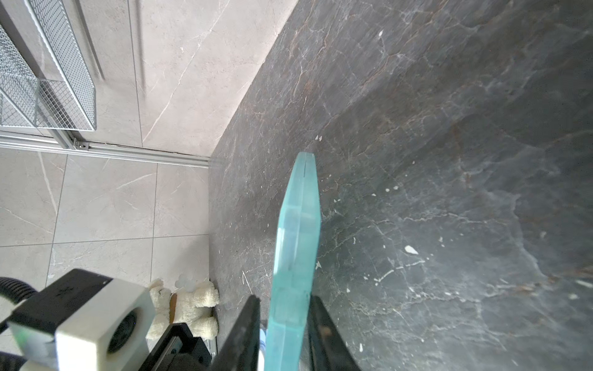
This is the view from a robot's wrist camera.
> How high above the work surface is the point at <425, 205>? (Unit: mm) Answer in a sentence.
The point at <425, 205> is 0 millimeters above the work surface.
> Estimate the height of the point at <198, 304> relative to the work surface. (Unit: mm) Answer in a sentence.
Measured up from the work surface, the point at <198, 304> is at 52 millimeters.
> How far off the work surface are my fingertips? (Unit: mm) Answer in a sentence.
To bring its tips level with the work surface, the hand must descend 115 millimeters.
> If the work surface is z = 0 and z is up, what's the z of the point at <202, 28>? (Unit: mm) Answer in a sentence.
Measured up from the work surface, the point at <202, 28> is at 109 millimeters.
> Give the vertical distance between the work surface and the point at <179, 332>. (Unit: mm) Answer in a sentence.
The point at <179, 332> is 147 millimeters above the work surface.
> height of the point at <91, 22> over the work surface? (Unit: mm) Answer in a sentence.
Measured up from the work surface, the point at <91, 22> is at 271 millimeters.
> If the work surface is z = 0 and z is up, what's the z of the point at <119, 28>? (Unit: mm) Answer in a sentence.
Measured up from the work surface, the point at <119, 28> is at 234 millimeters.
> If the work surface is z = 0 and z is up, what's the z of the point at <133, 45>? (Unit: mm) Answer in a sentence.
Measured up from the work surface, the point at <133, 45> is at 216 millimeters.
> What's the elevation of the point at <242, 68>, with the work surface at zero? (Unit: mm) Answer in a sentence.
The point at <242, 68> is 20 millimeters above the work surface.
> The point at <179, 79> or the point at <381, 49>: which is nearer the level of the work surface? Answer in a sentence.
The one that's lower is the point at <381, 49>.
